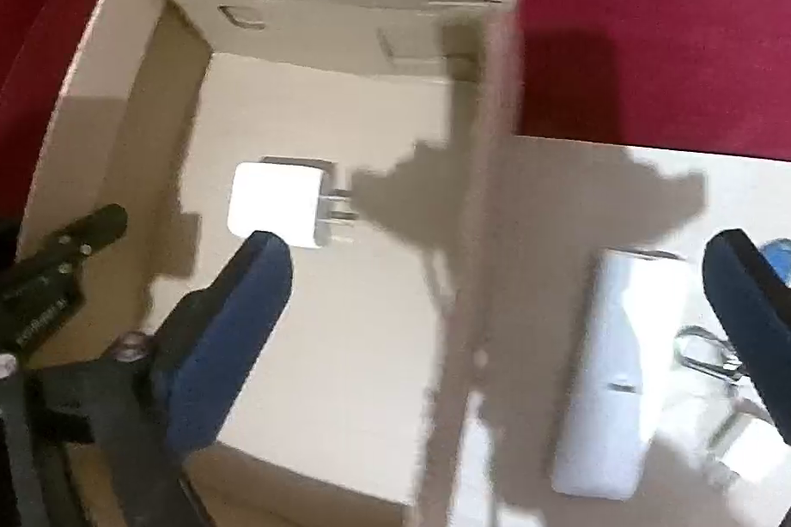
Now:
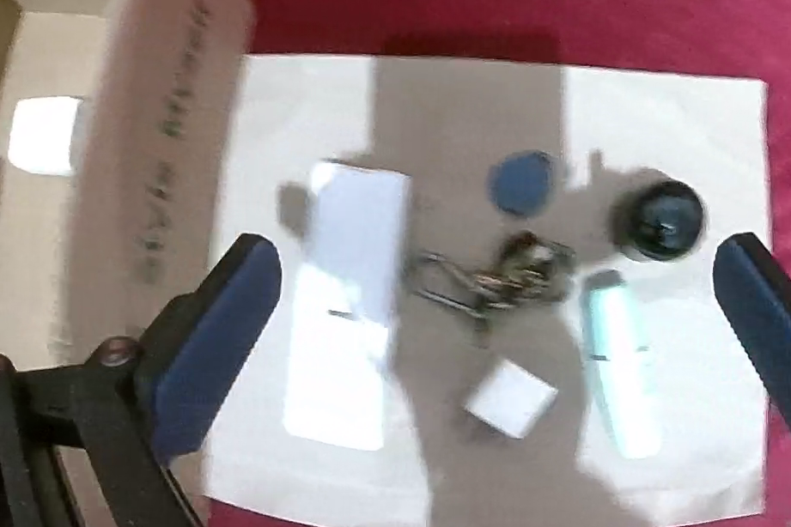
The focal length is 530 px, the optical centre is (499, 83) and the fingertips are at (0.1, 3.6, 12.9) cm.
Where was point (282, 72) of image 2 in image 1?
[556, 157]
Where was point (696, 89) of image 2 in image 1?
out of view
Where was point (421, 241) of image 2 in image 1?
[689, 319]
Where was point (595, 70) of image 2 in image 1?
out of view
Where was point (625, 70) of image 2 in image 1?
out of view
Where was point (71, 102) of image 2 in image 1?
[314, 171]
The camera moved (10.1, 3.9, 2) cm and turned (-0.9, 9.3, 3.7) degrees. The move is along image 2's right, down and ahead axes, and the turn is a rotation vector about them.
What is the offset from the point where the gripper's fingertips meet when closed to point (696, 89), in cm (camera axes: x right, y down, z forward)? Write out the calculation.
Same point in image 1: out of view, so can't triangulate
Depth ≈ 27.0 cm
Right of the camera ≈ 10.5 cm
Down from the camera ≈ 0.3 cm
Offset = (right, down, depth) − fingertips = (10.5, 0.3, 27.0) − (0.1, 3.6, 12.9) = (10.4, -3.3, 14.1) cm
If I closed now, would that point be between the fingertips? no
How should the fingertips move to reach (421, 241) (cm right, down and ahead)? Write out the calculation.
Same point in image 1: (689, 319)
Lens distortion: too large to triangulate
Depth ≈ 23.8 cm
Right of the camera ≈ -3.6 cm
Down from the camera ≈ 7.4 cm
Offset = (right, down, depth) − fingertips = (-3.6, 7.4, 23.8) − (0.1, 3.6, 12.9) = (-3.7, 3.8, 10.9) cm
If I closed now, would that point be between the fingertips? no
